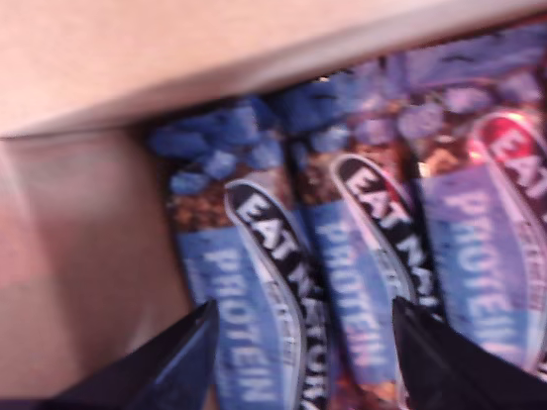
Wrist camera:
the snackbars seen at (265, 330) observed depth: 5.8 in.
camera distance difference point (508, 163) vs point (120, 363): 1.5 in.
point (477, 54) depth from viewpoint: 5.1 in.
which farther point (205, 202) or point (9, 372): Point (205, 202).
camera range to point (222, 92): 4.8 in.
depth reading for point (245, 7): 3.1 in.
